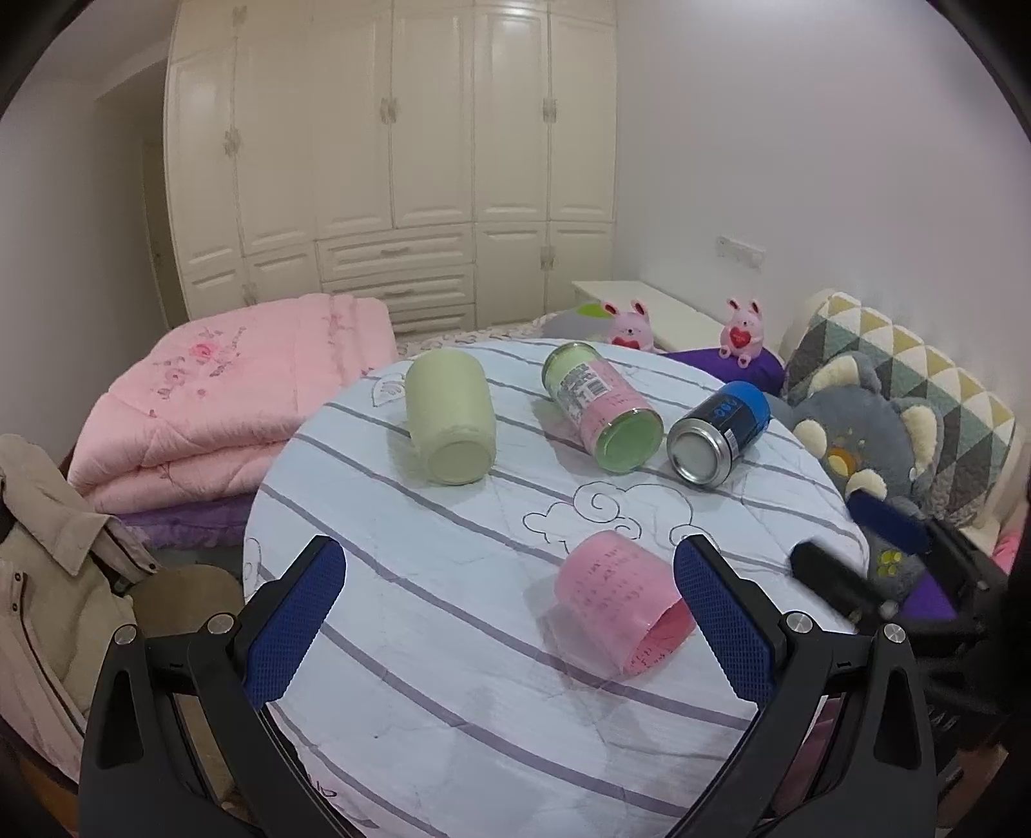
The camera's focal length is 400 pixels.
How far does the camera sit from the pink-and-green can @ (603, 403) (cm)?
31.5 centimeters
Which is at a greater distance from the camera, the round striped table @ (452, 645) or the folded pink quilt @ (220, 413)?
the folded pink quilt
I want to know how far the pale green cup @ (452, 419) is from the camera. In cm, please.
29.6 centimeters
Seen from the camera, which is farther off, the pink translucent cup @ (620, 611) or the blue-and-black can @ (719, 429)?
the blue-and-black can
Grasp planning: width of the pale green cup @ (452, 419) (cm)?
7.1 centimeters
